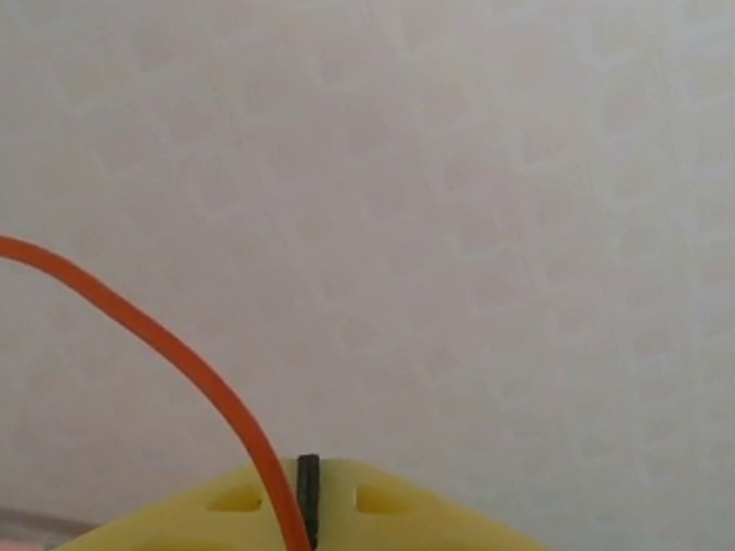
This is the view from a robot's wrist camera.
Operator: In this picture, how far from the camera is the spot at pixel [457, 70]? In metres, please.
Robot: Approx. 0.434 metres
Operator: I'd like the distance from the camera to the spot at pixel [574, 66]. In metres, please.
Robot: Approx. 0.435 metres
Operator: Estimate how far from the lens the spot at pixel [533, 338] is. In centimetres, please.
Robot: Approx. 56.3 centimetres
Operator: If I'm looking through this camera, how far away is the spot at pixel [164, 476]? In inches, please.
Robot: Approx. 25.1 inches
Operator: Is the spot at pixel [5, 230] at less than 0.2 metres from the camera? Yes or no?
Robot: No
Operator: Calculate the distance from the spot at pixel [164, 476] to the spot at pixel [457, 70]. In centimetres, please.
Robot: Approx. 40.2 centimetres
